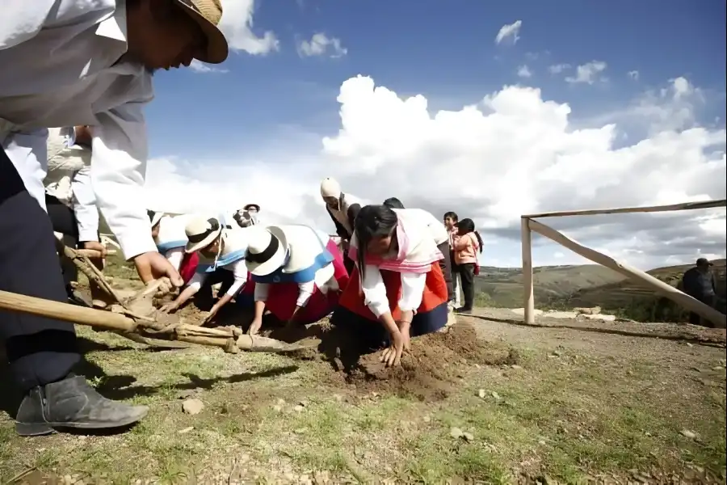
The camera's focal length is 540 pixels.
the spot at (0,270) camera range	136 cm.
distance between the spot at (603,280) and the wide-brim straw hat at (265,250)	199 cm.
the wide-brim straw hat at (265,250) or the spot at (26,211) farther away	The wide-brim straw hat at (265,250).
